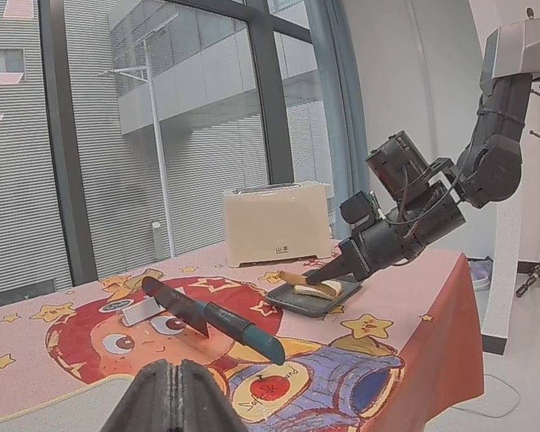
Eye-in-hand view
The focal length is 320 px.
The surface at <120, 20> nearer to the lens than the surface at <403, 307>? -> No.
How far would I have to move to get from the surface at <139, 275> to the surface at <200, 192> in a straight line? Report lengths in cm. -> 109.8
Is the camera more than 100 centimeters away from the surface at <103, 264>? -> Yes.
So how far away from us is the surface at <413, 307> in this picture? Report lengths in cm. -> 48.4
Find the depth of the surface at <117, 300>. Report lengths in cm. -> 54.4
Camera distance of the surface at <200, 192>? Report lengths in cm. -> 174.6
